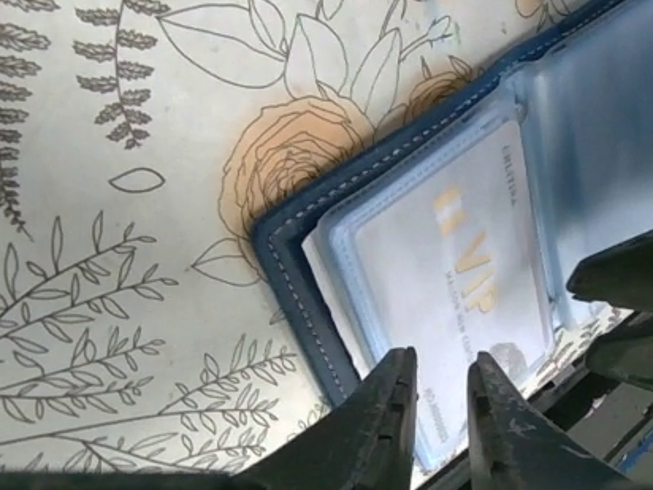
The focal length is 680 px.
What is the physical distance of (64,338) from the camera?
0.428 ft

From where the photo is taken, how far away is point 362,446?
9.0cm

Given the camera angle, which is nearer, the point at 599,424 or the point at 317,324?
the point at 317,324

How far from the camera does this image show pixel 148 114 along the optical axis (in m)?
0.126

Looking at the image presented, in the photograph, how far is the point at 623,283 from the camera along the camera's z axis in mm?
184

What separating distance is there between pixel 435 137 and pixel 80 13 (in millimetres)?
76

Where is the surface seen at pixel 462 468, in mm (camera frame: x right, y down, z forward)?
(47, 78, 229)

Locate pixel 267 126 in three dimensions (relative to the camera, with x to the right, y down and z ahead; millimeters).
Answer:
(-11, -23, 140)

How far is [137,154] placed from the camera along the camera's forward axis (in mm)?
127

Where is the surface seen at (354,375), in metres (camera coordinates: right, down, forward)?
(0.007, 0.032, 0.169)

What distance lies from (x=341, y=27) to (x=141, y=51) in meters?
0.041

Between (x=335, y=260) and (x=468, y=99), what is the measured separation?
5.2 cm

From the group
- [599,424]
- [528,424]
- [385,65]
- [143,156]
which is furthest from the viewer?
[599,424]

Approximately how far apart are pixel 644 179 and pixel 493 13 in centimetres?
7.8

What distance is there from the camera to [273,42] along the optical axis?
0.443 feet

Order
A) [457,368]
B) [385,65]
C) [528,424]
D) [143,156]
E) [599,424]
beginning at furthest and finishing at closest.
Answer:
[599,424] > [457,368] > [385,65] > [143,156] > [528,424]

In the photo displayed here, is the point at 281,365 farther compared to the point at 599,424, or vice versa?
the point at 599,424

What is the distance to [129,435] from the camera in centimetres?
14.5

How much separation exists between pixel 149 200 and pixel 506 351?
11.5 cm

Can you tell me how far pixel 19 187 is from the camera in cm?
11.8

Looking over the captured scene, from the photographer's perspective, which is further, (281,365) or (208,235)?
(281,365)

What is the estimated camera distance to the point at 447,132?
0.516ft

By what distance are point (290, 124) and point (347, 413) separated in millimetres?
65
